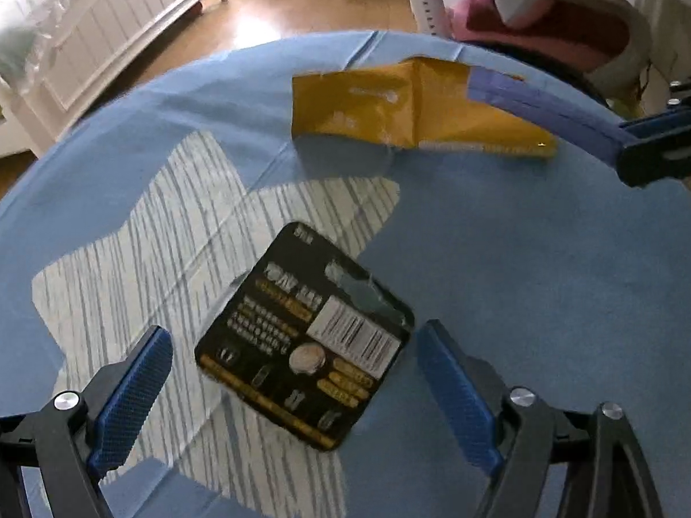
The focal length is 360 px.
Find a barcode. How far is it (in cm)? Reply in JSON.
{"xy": [356, 338], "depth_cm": 11.4}
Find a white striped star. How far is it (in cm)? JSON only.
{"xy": [164, 265], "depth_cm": 16.1}
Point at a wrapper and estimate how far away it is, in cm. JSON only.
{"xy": [416, 109], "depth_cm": 14.6}
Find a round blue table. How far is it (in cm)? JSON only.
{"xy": [559, 310], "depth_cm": 10.6}
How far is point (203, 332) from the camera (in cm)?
13.8
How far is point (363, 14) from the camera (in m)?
1.537
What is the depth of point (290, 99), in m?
0.207
